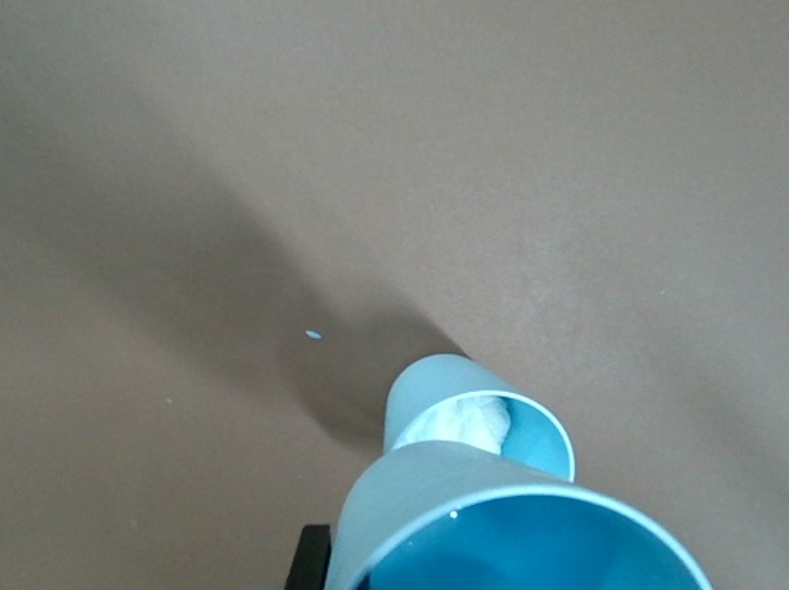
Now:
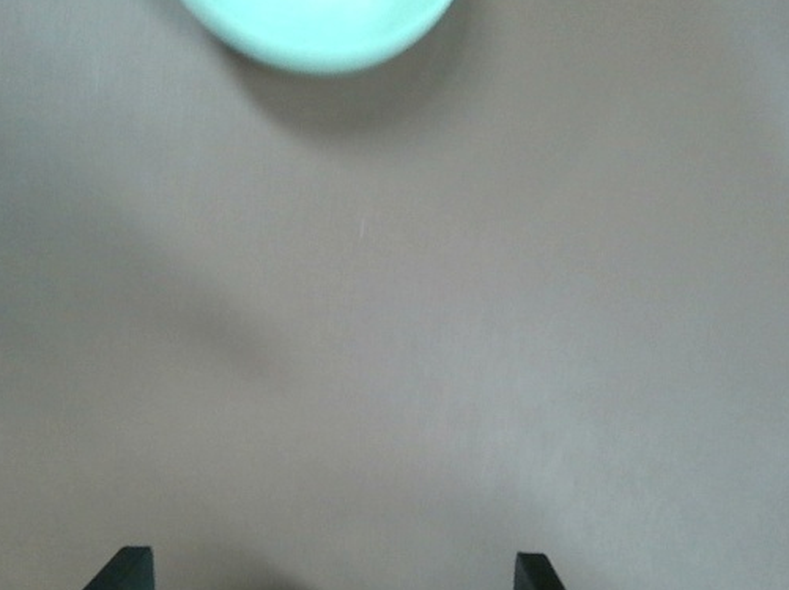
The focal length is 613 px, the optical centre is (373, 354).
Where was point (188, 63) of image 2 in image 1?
out of view
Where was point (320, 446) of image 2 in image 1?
[444, 131]
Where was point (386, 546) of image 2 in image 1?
[501, 264]
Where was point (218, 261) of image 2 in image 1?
out of view
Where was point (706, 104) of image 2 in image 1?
out of view
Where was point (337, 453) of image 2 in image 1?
[462, 143]
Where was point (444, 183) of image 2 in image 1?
out of view
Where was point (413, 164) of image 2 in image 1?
out of view
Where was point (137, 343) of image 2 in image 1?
out of view
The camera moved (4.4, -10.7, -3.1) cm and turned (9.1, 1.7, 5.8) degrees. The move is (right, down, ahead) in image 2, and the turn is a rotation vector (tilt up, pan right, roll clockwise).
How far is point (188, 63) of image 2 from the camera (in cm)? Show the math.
In image 1: out of view, so can't triangulate
Depth by eye ~ 29.1 cm
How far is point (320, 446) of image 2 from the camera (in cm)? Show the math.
In image 1: (444, 131)
Lens distortion: small
Without the rotation = (444, 131) rotated by (-9.1, -1.7, -5.8) degrees = (406, 232)
Disparity in y = 232 - 446 = -214 px
Pixels from centre = 232 - 354 = -122 px
Depth = (focal length * move down - pixels from centre * move ahead) / disparity = (613 * (-10.7) - (-122) * (-3.1)) / (-214) = (-6559.1 - 378.2) / (-214) = -6937.3 / (-214) = 32.4 cm
